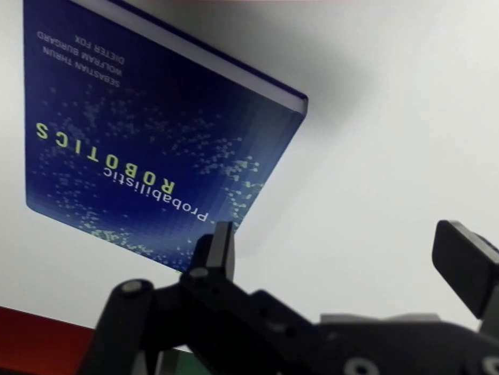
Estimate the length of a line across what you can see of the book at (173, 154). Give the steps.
Physical size: about 20.2 cm
Endpoints: (24, 78), (256, 197)
Size in pixels = sqrt((256 - 24)^2 + (197 - 78)^2) = 261 px
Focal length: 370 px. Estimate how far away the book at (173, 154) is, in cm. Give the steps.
Depth = focal length * physical size / size in pixels = 370 * 20.2 / 261 = 28.6 cm
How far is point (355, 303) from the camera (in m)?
0.435
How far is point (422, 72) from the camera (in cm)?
26.4
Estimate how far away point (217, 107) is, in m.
0.267
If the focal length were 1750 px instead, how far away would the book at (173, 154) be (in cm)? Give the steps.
Depth = focal length * physical size / size in pixels = 1750 * 20.2 / 261 = 135.4 cm
